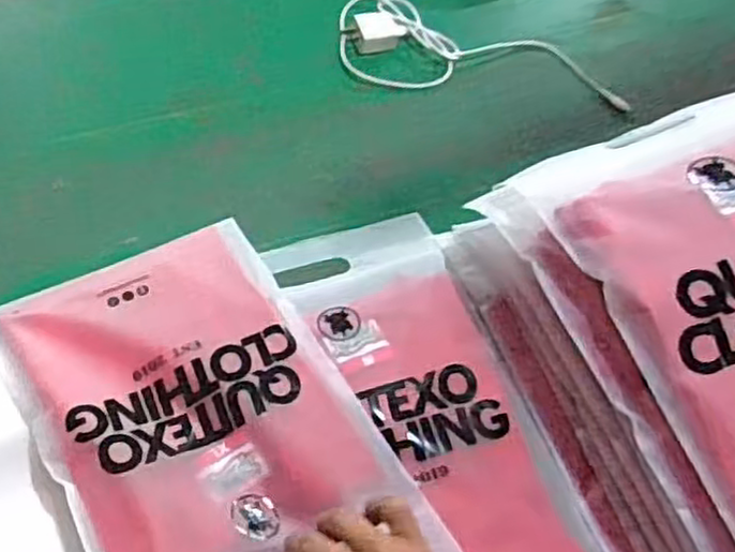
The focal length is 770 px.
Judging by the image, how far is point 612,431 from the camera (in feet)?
1.962

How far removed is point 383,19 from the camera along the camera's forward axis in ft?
2.847

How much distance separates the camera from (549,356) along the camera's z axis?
637mm

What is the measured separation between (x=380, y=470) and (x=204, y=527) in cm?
13.6

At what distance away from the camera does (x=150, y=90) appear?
3.009 ft

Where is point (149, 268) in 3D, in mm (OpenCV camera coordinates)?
(-192, -6, 648)

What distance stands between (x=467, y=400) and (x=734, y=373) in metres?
0.181

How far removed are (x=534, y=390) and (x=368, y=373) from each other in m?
0.131

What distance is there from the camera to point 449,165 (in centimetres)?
81.5

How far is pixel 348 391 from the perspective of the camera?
24.18 inches

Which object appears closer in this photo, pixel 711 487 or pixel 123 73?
pixel 711 487

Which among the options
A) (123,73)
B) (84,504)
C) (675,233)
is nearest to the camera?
(84,504)

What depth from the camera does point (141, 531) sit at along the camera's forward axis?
1.673 feet

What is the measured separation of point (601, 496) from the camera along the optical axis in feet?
1.995

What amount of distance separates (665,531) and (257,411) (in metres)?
0.288

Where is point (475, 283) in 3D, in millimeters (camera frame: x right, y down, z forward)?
(87, 7, 700)

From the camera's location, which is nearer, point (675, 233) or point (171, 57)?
point (675, 233)

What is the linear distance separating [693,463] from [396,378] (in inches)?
8.23

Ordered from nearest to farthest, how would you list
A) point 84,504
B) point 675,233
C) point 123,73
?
point 84,504 → point 675,233 → point 123,73

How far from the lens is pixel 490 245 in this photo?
65.7 cm

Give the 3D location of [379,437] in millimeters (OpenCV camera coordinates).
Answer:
(4, 123, 598)

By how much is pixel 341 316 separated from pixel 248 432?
0.134 m
